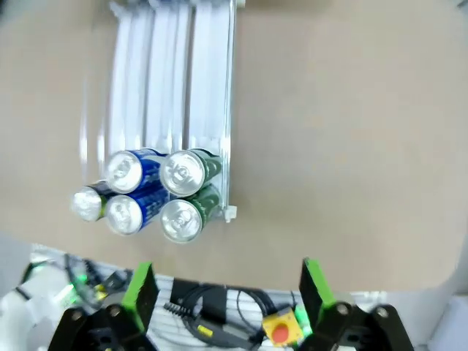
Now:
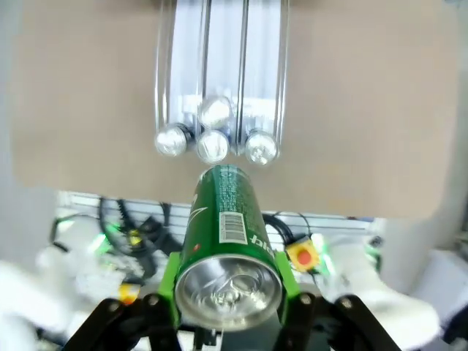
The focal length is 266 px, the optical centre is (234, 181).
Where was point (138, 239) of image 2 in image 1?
[103, 294]
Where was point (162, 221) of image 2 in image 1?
[126, 280]
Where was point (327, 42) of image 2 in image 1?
[297, 67]
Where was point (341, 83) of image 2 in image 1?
[317, 121]
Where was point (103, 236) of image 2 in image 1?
[71, 286]
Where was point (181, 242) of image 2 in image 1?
hidden
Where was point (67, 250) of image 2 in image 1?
[28, 297]
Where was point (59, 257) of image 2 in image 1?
[19, 303]
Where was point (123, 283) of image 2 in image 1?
hidden
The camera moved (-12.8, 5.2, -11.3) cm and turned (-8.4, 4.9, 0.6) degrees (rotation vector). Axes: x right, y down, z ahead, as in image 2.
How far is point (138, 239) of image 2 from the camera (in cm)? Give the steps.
In image 1: (103, 294)
Lens distortion: too large to triangulate
Estimated depth: about 75.3 cm
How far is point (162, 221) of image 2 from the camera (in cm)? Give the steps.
In image 1: (126, 280)
Lens distortion: too large to triangulate
Estimated depth: about 75.4 cm
